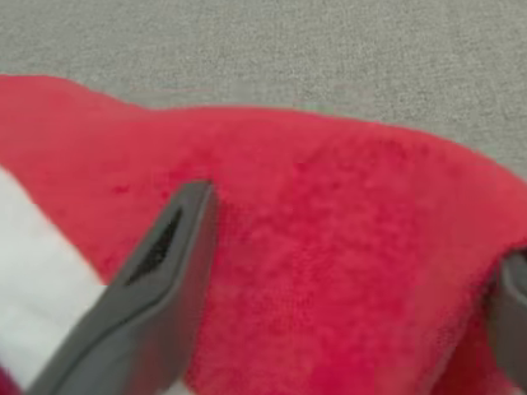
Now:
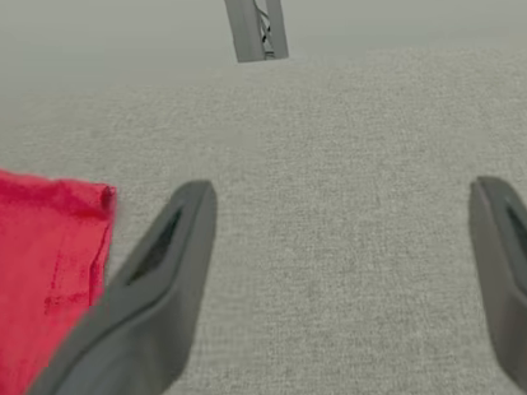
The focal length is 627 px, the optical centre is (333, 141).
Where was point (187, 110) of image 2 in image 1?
[83, 19]
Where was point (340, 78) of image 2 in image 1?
out of view
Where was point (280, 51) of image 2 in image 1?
out of view
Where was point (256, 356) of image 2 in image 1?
out of view
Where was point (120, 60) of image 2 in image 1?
out of view
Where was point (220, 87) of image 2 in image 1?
out of view
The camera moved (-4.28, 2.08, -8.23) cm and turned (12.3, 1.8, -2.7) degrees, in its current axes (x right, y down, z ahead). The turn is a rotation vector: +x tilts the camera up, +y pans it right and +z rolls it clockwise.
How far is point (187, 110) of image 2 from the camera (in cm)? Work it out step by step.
In image 1: (83, 19)
Lens distortion: small
Corrected for the turn = (83, 19) rotated by (-12.3, -1.8, 2.7) degrees = (68, 142)
Parallax in x = 68 - 187 = -119 px
Pixels from centre = 68 - 333 = -265 px
Depth = (focal length * move right - pixels from centre * move ahead) / parallax = (627 * (-4.28) - (-265) * (-8.23)) / (-119) = (-2683.56 - 2180.95) / (-119) = -4864.51 / (-119) = 40.9 cm
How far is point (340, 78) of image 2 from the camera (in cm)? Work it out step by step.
In image 1: out of view, so can't triangulate
Depth ≈ 43.4 cm
